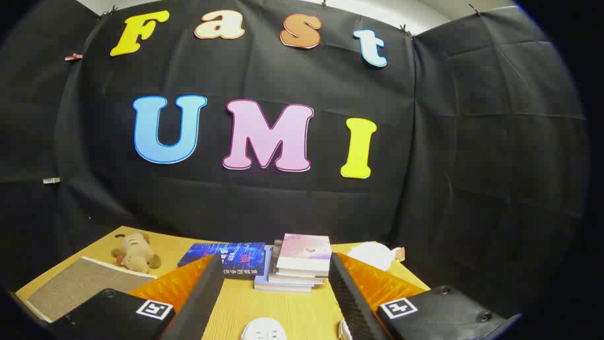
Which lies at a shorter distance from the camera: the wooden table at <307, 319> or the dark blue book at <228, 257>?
wooden table
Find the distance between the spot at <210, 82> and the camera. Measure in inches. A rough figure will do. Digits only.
31
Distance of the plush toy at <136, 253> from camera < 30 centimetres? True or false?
false
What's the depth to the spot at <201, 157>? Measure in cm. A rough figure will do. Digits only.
82
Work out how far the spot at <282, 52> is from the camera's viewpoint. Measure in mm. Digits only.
861
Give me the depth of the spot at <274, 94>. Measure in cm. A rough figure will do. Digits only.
87
